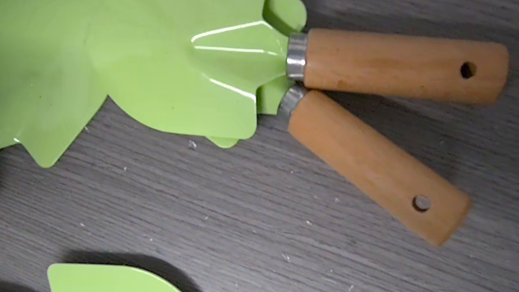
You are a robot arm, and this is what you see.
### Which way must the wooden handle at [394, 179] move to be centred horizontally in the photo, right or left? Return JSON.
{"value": "left"}

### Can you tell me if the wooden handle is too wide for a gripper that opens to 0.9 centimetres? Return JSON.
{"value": true}

